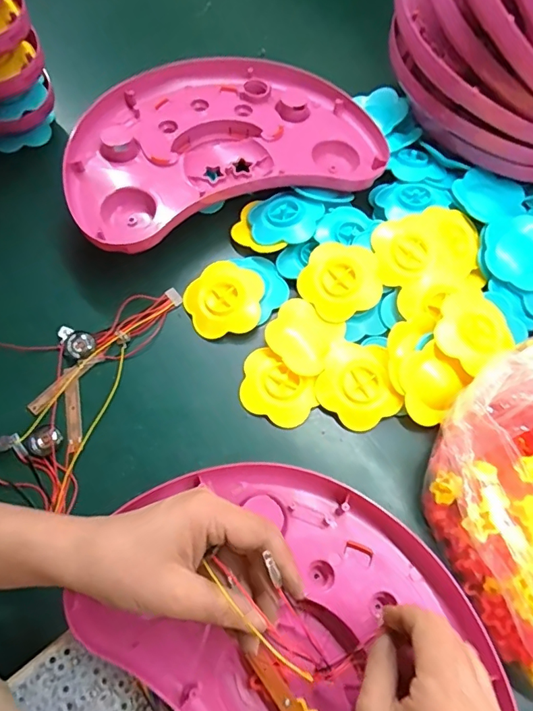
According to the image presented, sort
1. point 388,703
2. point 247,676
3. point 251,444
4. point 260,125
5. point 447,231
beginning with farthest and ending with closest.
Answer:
1. point 260,125
2. point 447,231
3. point 251,444
4. point 247,676
5. point 388,703

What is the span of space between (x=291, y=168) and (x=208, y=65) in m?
0.167

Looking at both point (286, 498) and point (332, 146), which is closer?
point (286, 498)

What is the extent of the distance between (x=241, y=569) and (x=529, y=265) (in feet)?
1.352

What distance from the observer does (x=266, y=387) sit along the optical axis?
44.1 cm

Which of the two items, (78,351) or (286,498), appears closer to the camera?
(286,498)

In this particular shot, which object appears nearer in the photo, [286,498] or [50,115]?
[286,498]

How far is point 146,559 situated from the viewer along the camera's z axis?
27.1 centimetres

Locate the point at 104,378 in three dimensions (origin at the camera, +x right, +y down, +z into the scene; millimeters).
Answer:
(-152, 21, 446)

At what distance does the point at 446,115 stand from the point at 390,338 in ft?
0.920

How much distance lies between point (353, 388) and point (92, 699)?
1.009ft

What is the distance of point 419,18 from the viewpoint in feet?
1.616

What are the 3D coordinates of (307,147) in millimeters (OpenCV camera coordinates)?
(47, -238, 546)

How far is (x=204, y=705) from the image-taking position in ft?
1.040

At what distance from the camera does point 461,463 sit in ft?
1.215

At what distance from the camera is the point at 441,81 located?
1.646 feet

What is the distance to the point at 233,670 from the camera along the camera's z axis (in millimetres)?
333

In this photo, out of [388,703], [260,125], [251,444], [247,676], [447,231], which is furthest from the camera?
[260,125]

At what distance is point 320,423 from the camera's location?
438mm

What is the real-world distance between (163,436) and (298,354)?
0.149 m

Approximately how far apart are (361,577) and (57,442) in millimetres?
275

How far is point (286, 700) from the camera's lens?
1.056 feet

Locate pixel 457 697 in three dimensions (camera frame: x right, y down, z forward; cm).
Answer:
(10.1, 18.0, 25.1)
